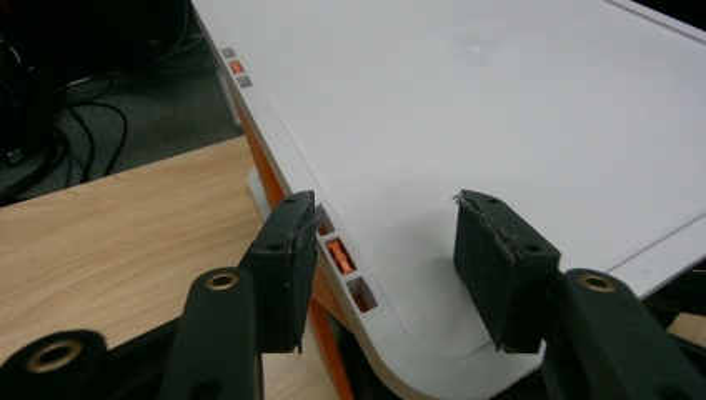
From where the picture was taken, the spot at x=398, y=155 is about 0.17 m away.
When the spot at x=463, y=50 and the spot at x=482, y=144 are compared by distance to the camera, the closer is the spot at x=482, y=144.
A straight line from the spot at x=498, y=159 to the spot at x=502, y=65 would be 0.08 m long.
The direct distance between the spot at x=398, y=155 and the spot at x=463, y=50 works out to 0.10 m.
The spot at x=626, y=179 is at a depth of 0.17 m.
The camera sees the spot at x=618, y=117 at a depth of 0.19 m.
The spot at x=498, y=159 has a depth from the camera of 0.17 m.
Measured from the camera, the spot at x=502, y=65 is 0.22 m away.
